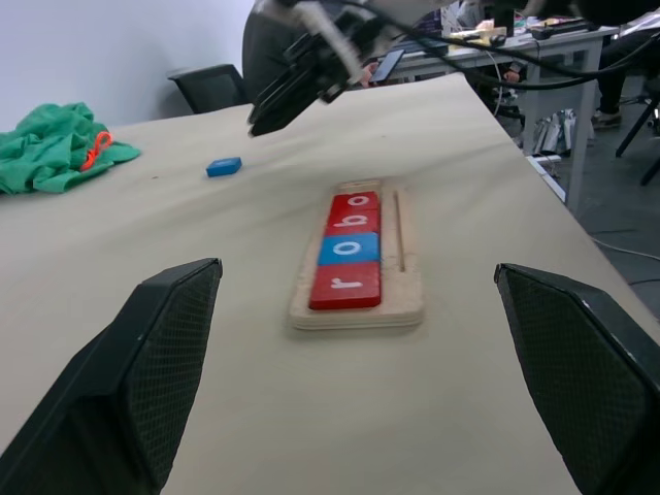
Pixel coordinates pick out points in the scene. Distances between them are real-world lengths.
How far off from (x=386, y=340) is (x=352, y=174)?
7.57 inches

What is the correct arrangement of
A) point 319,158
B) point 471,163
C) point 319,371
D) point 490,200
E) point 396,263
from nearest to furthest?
1. point 319,371
2. point 396,263
3. point 490,200
4. point 471,163
5. point 319,158

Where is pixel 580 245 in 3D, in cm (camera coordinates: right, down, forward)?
(12.7, -0.2, 20.4)

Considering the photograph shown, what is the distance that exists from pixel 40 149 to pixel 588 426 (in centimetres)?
57.6

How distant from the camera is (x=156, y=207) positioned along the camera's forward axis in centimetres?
35.0

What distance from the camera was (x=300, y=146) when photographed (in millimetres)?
436

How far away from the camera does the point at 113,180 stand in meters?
0.45

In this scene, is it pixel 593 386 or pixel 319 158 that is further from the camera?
pixel 319 158

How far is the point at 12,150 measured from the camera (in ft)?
1.55

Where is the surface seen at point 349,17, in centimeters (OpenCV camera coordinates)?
(1.2, -16.6, 28.4)

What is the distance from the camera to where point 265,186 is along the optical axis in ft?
1.13

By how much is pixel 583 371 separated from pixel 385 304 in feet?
0.36

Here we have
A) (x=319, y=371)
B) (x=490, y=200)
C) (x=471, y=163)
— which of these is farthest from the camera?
(x=471, y=163)

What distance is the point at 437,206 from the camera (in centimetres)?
26.3

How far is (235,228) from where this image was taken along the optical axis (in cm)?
28.4

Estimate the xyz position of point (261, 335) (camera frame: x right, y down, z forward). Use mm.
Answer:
(-32, 39, 181)

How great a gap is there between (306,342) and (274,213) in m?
0.14

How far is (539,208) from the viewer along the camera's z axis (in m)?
0.24

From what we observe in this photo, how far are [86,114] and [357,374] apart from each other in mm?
549

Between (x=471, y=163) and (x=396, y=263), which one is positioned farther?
(x=471, y=163)

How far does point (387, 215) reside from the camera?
249 millimetres

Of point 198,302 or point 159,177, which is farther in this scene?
point 159,177

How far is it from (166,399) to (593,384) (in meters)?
0.07
